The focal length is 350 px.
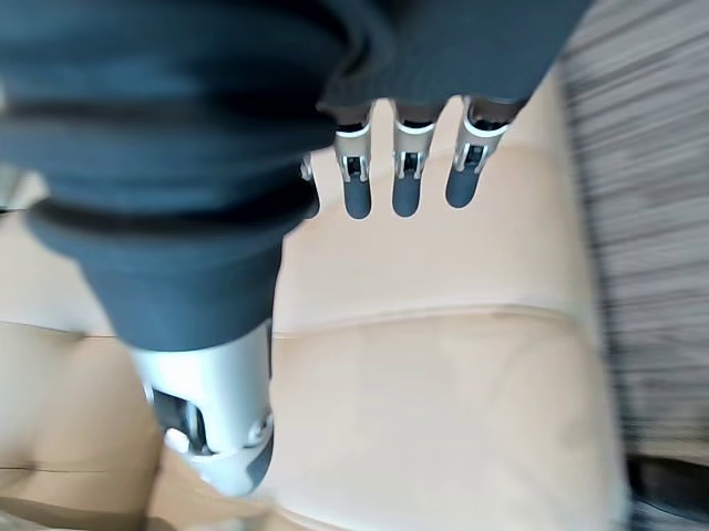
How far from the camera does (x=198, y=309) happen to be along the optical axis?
2.53 inches

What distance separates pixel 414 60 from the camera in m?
0.064

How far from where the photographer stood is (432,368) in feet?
1.092

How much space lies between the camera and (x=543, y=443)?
0.284 m

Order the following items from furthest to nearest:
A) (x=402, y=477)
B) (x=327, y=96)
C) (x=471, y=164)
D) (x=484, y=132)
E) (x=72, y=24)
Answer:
(x=402, y=477) > (x=471, y=164) > (x=484, y=132) > (x=327, y=96) > (x=72, y=24)

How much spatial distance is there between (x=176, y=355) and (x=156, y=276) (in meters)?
0.026

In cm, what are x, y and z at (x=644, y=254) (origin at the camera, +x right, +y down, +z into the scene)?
(50.5, -4.7, 58.4)

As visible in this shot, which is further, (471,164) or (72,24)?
(471,164)

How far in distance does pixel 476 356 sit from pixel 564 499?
0.120 m

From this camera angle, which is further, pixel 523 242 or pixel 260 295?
pixel 523 242

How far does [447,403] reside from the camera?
0.315m

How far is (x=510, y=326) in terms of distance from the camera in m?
0.327

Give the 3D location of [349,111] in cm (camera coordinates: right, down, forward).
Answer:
(0.3, -4.6, 9.4)

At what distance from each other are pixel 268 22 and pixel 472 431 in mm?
323

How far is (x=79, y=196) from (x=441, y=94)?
70mm

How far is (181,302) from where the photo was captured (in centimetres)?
6.2

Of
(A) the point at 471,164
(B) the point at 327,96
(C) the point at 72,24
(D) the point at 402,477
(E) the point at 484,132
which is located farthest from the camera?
(D) the point at 402,477

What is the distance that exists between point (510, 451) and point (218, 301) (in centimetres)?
30.2

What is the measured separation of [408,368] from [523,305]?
125 mm

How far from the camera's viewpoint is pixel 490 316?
33.3 cm

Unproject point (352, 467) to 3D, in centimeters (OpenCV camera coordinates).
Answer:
(1.3, 18.4, 34.9)

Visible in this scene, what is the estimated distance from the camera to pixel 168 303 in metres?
0.062
